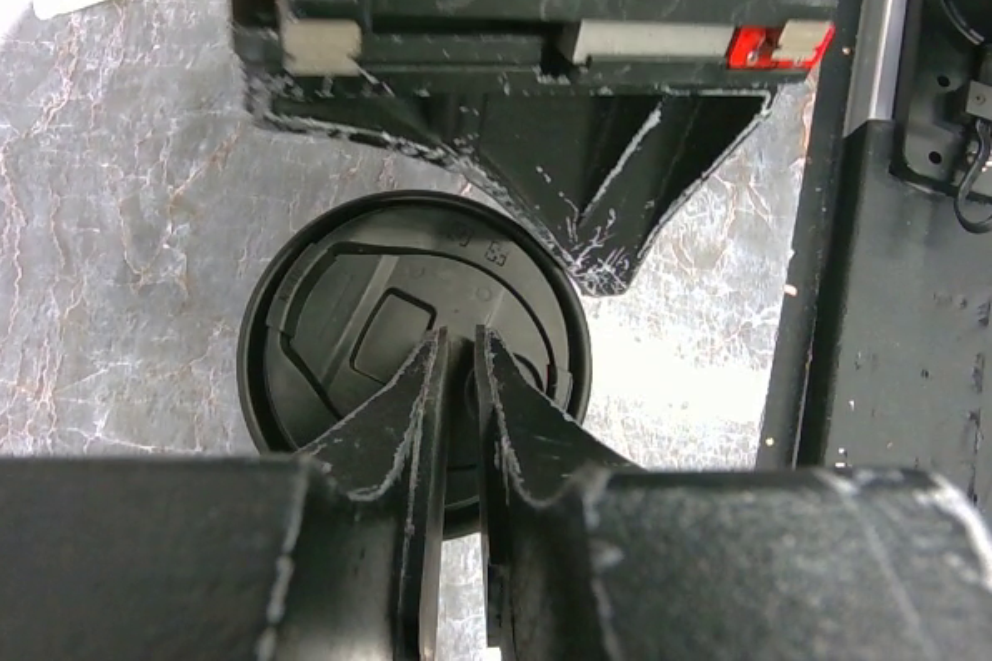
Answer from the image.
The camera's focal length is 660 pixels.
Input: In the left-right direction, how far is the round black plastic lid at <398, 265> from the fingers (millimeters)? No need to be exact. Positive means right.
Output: -15
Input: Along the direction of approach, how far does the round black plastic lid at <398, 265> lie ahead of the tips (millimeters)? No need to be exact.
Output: 18
